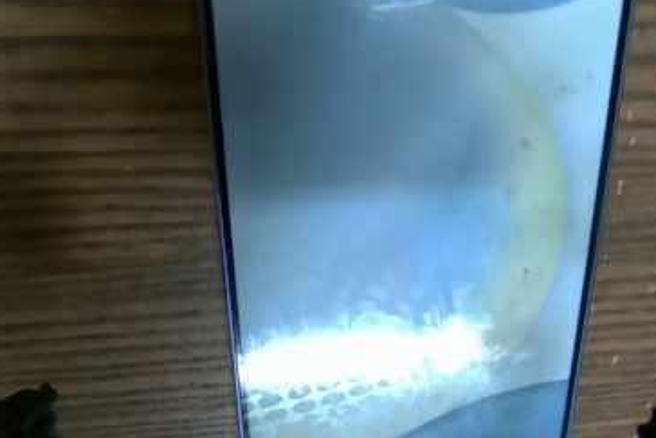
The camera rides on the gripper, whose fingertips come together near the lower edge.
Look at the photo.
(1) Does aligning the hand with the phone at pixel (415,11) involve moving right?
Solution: yep
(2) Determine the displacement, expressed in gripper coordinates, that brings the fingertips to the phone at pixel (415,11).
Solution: right 1.5 cm, up 5.9 cm, forward 4.2 cm
